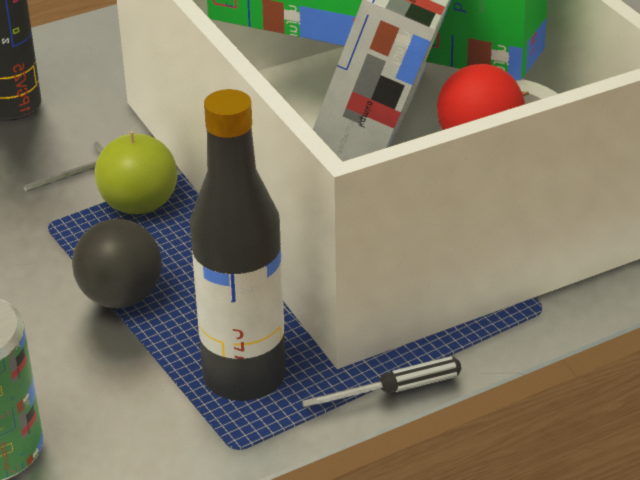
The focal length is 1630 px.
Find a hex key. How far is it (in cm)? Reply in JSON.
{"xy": [64, 174], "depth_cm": 136.6}
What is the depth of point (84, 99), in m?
1.465
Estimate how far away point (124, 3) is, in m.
1.374
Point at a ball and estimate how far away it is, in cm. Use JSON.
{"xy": [116, 263], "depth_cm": 118.7}
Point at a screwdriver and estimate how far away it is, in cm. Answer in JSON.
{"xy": [400, 379], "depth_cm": 114.4}
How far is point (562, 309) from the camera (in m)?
1.225
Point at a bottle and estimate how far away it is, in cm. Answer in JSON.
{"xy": [237, 260], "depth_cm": 107.1}
